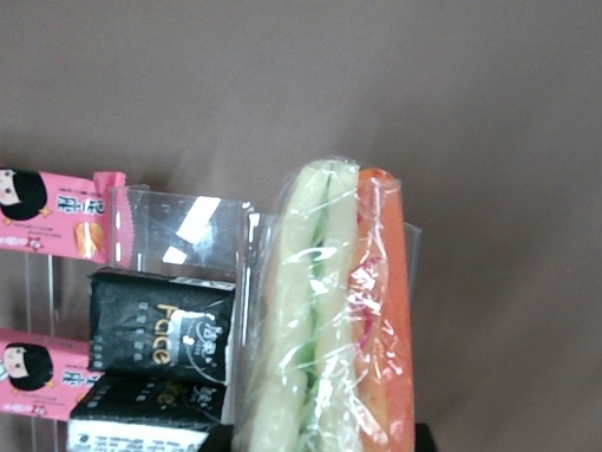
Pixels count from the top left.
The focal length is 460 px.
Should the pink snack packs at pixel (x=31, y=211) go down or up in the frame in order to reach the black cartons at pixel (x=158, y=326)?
down
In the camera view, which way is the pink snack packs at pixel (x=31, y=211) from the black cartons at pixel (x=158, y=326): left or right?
left
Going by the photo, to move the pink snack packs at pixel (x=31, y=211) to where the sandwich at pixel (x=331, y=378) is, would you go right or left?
right
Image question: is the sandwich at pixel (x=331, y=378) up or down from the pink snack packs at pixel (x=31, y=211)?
down
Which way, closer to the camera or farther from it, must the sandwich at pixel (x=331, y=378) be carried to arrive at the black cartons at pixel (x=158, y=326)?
farther
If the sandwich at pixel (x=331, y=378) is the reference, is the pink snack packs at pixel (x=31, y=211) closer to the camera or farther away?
farther
